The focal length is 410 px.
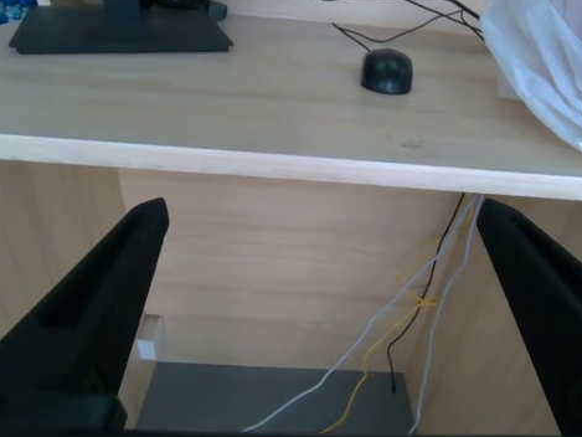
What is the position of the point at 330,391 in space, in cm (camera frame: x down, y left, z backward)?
(46.6, -11.0, -106.8)

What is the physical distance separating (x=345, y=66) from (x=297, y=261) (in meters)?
0.53

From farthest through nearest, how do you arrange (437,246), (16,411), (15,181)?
(437,246)
(15,181)
(16,411)

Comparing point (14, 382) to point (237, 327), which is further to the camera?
point (237, 327)

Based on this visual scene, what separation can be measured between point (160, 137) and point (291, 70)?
20.8 cm

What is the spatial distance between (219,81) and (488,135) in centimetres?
23.9

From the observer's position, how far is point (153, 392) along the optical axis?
106.5 cm

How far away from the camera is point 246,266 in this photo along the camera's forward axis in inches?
36.19

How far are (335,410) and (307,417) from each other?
3.04 inches

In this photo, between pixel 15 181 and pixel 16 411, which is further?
pixel 15 181

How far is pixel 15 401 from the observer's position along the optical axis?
0.07 m

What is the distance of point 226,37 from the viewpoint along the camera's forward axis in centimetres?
47.3

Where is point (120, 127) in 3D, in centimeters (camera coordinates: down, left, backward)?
(-6.2, 11.4, -27.6)

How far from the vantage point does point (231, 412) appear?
40.62 inches

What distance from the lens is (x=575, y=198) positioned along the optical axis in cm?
27.2

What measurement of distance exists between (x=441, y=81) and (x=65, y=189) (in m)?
0.54

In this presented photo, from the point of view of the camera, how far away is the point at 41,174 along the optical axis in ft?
1.80

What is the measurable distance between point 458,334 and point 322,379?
1.368 feet

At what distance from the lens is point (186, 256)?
903 millimetres

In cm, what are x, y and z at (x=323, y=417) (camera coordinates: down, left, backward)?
(51.5, -8.6, -102.2)

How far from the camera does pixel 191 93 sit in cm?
34.3

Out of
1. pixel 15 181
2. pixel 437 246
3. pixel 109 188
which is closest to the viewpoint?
pixel 15 181

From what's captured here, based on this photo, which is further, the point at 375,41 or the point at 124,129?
the point at 375,41
